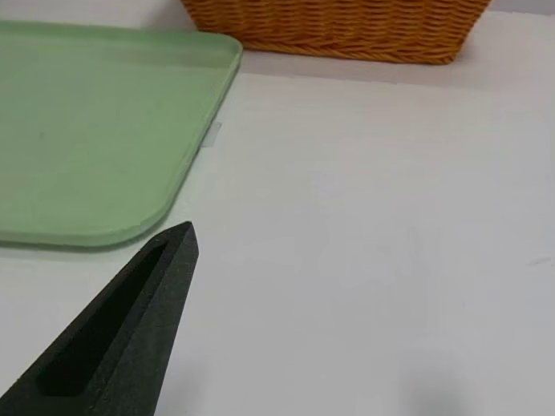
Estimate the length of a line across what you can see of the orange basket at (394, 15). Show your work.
Actual span: about 23.5 cm
Opposite edges: (191, 16), (479, 16)
Span in the image = 479 - 191 = 288 px
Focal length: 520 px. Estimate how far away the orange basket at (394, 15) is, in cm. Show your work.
Distance from the camera = focal length * actual span / span in the image = 520 * 23.5 / 288 = 42.4 cm
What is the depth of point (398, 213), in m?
0.30
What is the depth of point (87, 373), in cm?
8.3
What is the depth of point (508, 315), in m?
0.25
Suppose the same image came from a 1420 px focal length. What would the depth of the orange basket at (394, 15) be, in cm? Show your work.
Distance from the camera = focal length * actual span / span in the image = 1420 * 23.5 / 288 = 115.9 cm
